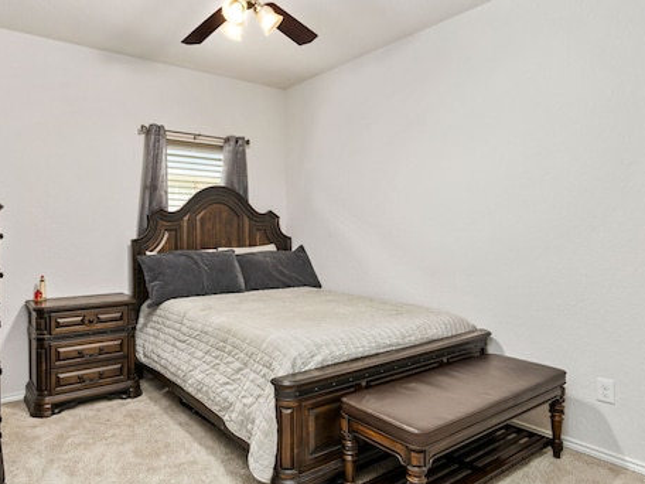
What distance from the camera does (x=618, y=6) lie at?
265 centimetres

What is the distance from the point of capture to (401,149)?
379 centimetres

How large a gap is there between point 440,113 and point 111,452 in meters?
3.05

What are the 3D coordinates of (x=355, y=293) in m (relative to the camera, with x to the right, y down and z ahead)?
(0.27, 0.44, 4.16)

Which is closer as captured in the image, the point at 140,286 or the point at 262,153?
the point at 140,286

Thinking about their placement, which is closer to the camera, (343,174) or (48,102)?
(48,102)

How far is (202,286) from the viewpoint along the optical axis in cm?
363

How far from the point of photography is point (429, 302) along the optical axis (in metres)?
3.57

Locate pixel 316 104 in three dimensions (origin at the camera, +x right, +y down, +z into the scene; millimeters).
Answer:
(-72, -1338, 4615)

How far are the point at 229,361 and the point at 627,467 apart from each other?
214 cm

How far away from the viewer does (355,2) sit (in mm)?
3122

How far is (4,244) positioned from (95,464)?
5.97 ft

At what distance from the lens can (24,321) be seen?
11.1 ft

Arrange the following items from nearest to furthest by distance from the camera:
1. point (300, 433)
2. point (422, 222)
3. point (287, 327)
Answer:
point (300, 433) → point (287, 327) → point (422, 222)

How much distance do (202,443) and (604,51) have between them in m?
3.11

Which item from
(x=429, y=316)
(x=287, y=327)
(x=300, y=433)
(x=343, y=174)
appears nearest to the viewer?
(x=300, y=433)

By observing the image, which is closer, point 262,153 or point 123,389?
point 123,389

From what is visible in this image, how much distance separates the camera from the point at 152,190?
398 cm

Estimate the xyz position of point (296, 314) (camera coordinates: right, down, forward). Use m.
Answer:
(-0.17, 0.44, 2.91)

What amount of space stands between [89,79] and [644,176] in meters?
3.82

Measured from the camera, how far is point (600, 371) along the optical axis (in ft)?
9.04

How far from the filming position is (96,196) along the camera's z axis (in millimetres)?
3745

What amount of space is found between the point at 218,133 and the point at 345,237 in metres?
1.57
